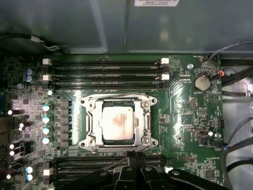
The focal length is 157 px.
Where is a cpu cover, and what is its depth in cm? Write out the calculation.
Pixel: (92, 123)
Edge pixels: (117, 94), (119, 152)
Span in pixels = √((119 - 117)² + (152 - 94)²) = 58 px
True span ≈ 7.6 cm
Depth = focal length × true span / span in pixels = 157 × 7.6 / 58 = 20.6 cm
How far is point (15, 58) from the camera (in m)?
0.207
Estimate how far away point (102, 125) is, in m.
0.200
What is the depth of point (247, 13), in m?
0.120
